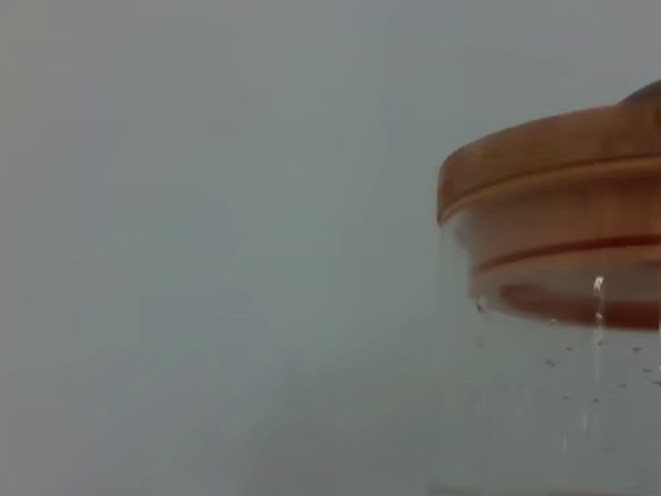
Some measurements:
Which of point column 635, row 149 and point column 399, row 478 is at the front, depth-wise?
Point column 635, row 149.
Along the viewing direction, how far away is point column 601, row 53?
492 millimeters.
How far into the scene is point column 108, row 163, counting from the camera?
Estimated at 452 millimeters.
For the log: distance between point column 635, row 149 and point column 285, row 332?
Roughly 188 millimeters in a straight line.
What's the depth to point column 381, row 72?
Around 477 millimeters.
